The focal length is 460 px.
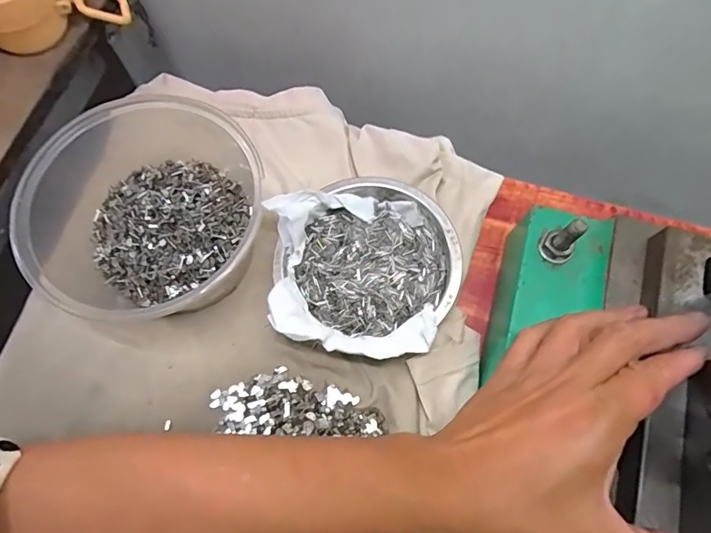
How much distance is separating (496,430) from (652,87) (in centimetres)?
34.5

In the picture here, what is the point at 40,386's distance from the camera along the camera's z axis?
0.991 feet

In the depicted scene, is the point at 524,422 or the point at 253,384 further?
the point at 253,384

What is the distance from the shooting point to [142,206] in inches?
11.93

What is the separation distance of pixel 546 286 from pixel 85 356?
0.299 meters

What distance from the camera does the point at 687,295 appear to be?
24.1 centimetres

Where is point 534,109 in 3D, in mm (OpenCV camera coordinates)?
(161, -142, 416)

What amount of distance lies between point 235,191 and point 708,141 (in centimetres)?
39.9

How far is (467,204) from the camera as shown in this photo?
343 mm

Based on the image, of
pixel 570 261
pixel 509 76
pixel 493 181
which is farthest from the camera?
pixel 509 76

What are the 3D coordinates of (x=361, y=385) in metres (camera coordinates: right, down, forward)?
(0.004, 0.078, 0.300)

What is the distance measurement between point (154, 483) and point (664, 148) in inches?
18.30

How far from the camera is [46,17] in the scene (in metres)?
0.326

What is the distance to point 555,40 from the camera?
0.373 metres

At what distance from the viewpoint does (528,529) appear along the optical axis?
0.616 feet

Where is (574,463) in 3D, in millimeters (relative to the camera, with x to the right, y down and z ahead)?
(88, 80, 186)

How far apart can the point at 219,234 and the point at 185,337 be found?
75 millimetres

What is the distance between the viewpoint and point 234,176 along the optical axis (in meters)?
0.328

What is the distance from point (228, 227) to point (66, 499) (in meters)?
0.171

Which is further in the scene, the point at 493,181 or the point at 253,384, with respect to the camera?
the point at 493,181

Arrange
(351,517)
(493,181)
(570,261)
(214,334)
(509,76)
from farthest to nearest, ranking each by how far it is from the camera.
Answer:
(509,76) > (493,181) > (214,334) > (570,261) > (351,517)

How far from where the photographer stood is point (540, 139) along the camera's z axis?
43.4 centimetres

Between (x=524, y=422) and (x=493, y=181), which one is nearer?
(x=524, y=422)
